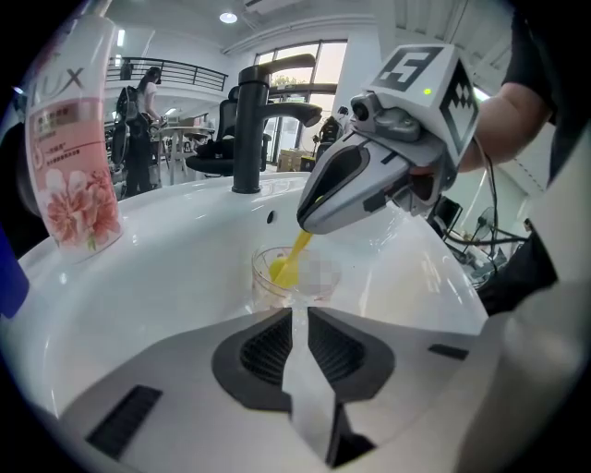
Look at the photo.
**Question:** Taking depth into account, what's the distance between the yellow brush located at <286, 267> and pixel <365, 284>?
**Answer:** 0.179m

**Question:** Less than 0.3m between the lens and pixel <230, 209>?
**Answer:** yes

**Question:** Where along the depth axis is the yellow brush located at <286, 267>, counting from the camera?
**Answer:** 0.168m

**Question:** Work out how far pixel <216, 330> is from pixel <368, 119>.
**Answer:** 0.193m

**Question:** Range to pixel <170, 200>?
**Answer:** 0.131m

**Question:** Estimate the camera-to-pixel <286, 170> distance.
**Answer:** 3.301m

